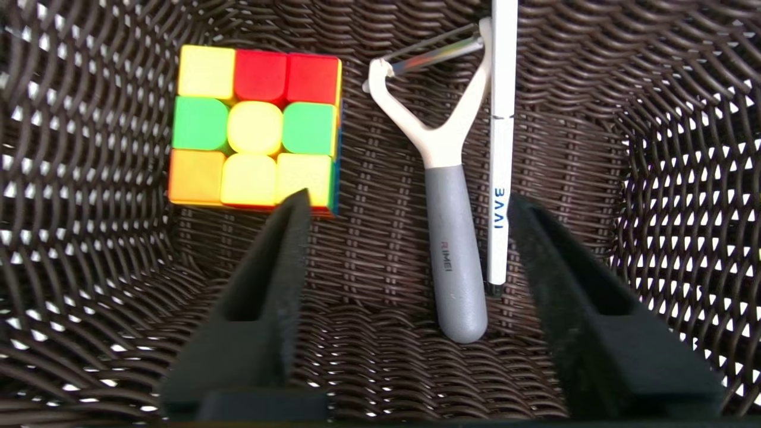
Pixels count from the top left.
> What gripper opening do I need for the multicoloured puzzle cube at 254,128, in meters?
0.058
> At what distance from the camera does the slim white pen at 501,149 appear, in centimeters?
16.6
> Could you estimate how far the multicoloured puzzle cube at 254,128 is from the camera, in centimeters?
13.4
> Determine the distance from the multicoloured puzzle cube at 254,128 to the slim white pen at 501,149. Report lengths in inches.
4.0
